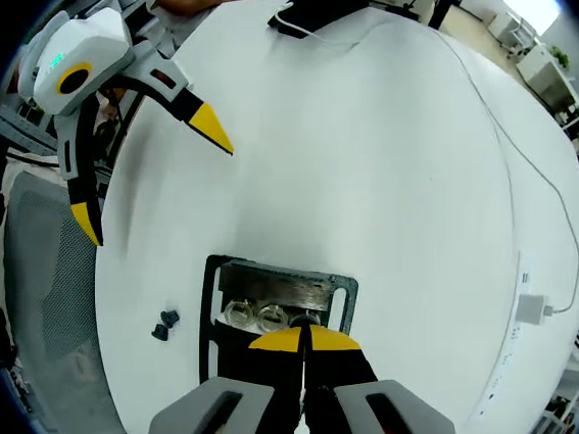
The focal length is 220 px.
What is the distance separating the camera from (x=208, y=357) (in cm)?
17.0

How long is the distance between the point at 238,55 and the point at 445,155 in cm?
29.9

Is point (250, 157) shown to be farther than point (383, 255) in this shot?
Yes

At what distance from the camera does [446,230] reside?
0.18 m

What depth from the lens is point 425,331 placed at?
16.5 cm

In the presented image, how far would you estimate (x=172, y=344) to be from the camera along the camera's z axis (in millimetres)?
176

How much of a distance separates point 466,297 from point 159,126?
0.42 metres

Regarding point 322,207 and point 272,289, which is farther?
point 322,207

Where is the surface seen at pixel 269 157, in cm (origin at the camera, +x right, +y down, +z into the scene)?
(-2.0, -5.7, 20.4)

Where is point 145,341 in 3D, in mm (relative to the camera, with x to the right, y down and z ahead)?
(-169, 140, 178)

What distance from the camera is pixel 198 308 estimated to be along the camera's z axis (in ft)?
0.60

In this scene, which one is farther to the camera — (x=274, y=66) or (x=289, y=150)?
(x=274, y=66)

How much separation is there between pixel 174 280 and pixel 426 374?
0.29 meters

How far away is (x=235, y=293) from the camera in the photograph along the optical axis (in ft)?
0.46

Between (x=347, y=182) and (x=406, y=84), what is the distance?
175 mm

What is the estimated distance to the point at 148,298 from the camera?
7.33 inches

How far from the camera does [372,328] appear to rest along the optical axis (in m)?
0.17

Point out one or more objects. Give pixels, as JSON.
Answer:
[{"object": "glass vials", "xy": [273, 319]}]
